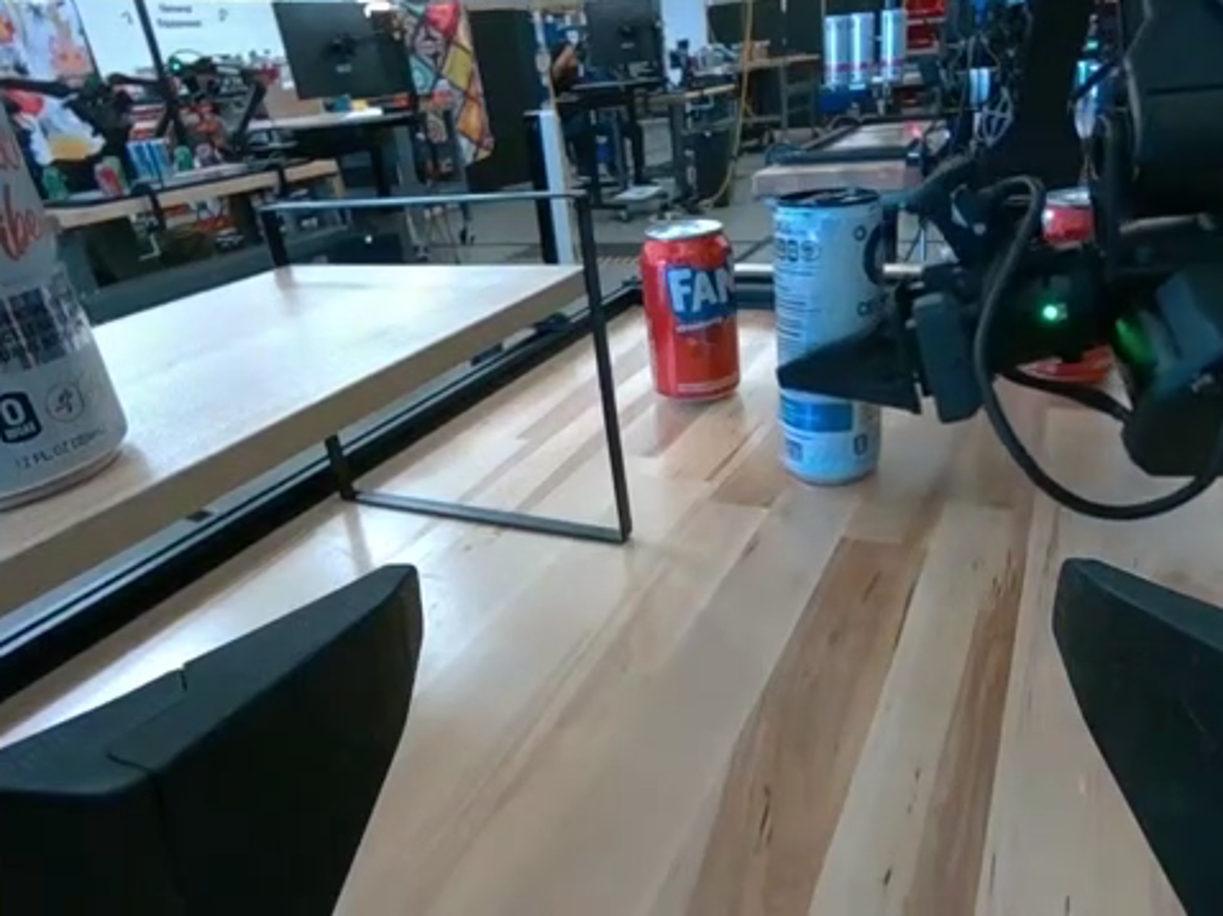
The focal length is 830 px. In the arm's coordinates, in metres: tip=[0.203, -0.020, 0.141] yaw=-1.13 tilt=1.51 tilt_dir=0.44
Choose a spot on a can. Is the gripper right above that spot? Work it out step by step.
Can: at (827, 328)
Where the gripper would land: below the picture
Gap right in the picture ≈ 0.074 m
Gap up in the picture ≈ 0.341 m
Picture right, in the arm's axes = (cos(yaw), sin(yaw)) = (cos(-1.13), sin(-1.13)) = (0.427, -0.904)
Picture up, in the arm's axes = (-sin(yaw), cos(yaw)) = (0.904, 0.427)
Move = gap right × picture right + gap up × picture up = 0.074 × (0.427, -0.904) + 0.341 × (0.904, 0.427) = (0.340, 0.079) m
Target = tip + move = (0.203, -0.020) + (0.340, 0.079) = (0.543, 0.059) m
Length of the move = √(0.340² + 0.079²) = 0.349 m
Lined up (within 0.02 m)? 0.349 ≥ 0.02, so no
